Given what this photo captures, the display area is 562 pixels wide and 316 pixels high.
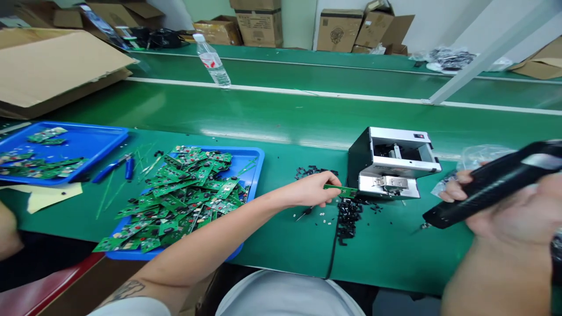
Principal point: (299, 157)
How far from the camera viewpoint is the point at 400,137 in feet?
0.967

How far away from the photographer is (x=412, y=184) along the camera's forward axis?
0.999 feet

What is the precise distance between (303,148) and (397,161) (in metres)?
0.259

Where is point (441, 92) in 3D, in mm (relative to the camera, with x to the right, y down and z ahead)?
(594, -362, 575)

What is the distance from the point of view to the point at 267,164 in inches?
16.39

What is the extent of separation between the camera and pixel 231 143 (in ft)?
1.498

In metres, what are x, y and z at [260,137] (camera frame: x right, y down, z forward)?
(-0.137, -0.095, 0.481)

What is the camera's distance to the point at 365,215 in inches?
13.32

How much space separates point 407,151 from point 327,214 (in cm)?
27.9

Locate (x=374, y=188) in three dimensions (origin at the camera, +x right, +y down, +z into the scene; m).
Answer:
(0.162, 0.090, 0.300)

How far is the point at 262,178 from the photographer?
38.9 cm

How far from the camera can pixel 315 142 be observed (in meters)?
0.470

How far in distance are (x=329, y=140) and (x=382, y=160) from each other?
23.7cm

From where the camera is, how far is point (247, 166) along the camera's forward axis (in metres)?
0.406

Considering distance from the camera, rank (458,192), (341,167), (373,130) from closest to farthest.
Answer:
1. (458,192)
2. (373,130)
3. (341,167)

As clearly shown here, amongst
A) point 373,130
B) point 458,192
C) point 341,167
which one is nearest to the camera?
point 458,192

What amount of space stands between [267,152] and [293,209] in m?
0.232

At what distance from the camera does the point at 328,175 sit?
0.277m

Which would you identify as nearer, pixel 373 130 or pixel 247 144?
pixel 373 130

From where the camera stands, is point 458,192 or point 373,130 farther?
point 373,130

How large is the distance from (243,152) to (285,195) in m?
0.289

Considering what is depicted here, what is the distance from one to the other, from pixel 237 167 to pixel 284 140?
18.9 cm

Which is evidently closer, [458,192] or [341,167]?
[458,192]
